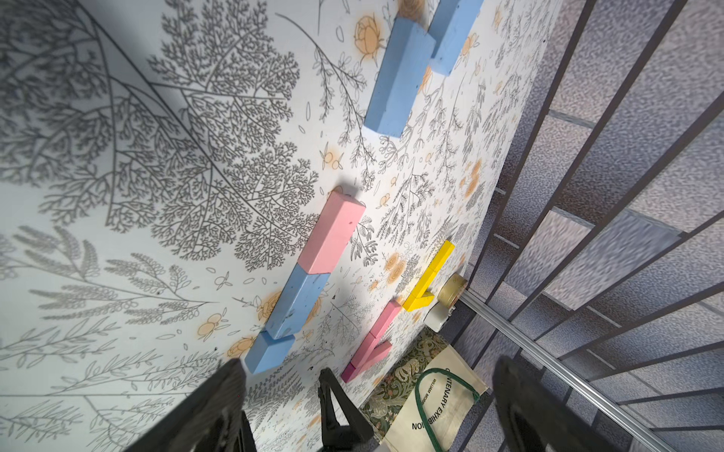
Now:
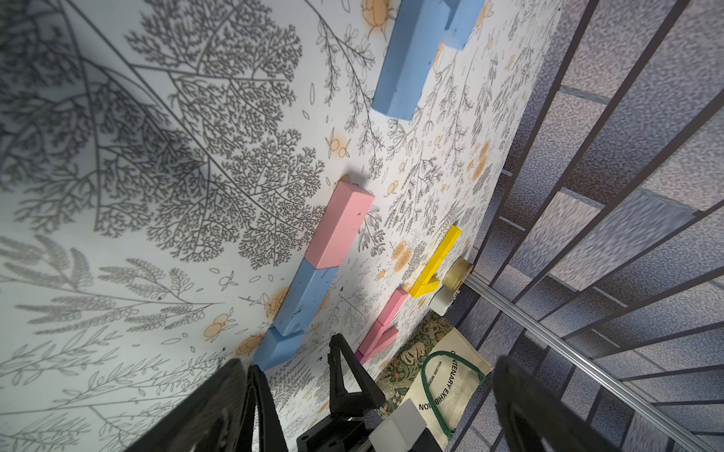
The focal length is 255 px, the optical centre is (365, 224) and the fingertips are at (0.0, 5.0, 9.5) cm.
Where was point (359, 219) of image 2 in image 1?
[350, 228]
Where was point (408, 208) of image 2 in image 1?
[400, 220]
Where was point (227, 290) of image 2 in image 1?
[221, 289]
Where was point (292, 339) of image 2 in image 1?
[282, 343]
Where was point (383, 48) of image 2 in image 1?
[374, 73]
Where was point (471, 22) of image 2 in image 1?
[456, 52]
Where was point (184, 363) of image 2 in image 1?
[176, 360]
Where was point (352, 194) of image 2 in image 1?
[343, 204]
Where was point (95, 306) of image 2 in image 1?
[99, 296]
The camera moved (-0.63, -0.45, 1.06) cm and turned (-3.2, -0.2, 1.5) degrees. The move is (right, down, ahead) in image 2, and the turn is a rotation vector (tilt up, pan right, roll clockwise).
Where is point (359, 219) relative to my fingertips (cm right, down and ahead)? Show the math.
In image 1: (350, 228)
Lens distortion: small
Corrected for the turn = (350, 228) rotated by (3.2, 0.2, -1.5) degrees = (351, 214)
Parallax in x = 351 − 359 = -8 px, too small to triangulate
Depth by eye ≈ 18.8 cm
Right of the camera = (x − centre x) × depth / focal length = (359 − 365) × 18.8 / 255 = -0.4 cm
Down from the camera = (y − centre y) × depth / focal length = (219 − 224) × 18.8 / 255 = -0.4 cm
From the fingertips = (right, down, depth) − fingertips = (-0.4, -0.4, 18.8) − (0.0, 5.0, 9.5) = (-0.4, -5.4, 9.3) cm
Between the fingers? no
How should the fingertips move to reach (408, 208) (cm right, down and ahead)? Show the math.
In image 1: (400, 220)
Lens distortion: small
Corrected for the turn = (400, 220) rotated by (3.2, 0.2, -1.5) degrees = (401, 205)
Parallax in x = 401 − 408 = -7 px, too small to triangulate
Depth by eye ≈ 28.4 cm
Right of the camera = (x − centre x) × depth / focal length = (408 − 365) × 28.4 / 255 = 4.8 cm
Down from the camera = (y − centre y) × depth / focal length = (208 − 224) × 28.4 / 255 = -1.8 cm
From the fingertips = (right, down, depth) − fingertips = (4.8, -1.8, 28.4) − (0.0, 5.0, 9.5) = (4.8, -6.8, 18.9) cm
Between the fingers? no
